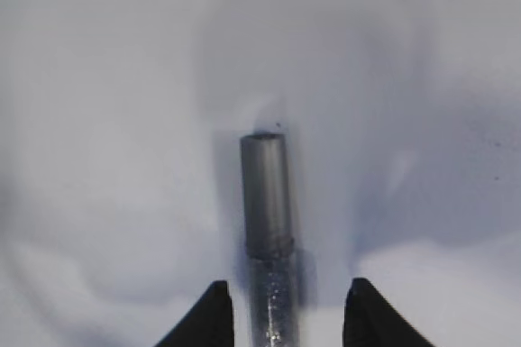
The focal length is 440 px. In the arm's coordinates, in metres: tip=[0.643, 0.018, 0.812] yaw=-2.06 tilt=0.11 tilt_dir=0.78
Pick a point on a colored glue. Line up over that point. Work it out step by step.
Colored glue: pixel (270, 305)
Spot straight below the gripper: (286, 285)
Offset right in the picture ≈ -0.004 m
Offset up in the picture ≈ -0.007 m
Picture right, in the arm's axes = (cos(yaw), sin(yaw)) = (cos(-2.06), sin(-2.06)) = (-0.470, -0.883)
Picture up, in the arm's axes = (-sin(yaw), cos(yaw)) = (0.883, -0.470)
Move = offset right × picture right + offset up × picture up = -0.004 × (-0.470, -0.883) + (-0.007) × (0.883, -0.470) = (-0.004, 0.007) m
New position = tip + move = (0.643, 0.018) + (-0.004, 0.007) = (0.639, 0.025) m
Distance to move = √((-0.004)² + 0.007²) = 0.008 m
Lined up before the move (within 0.02 m)? 0.008 < 0.02, so yes
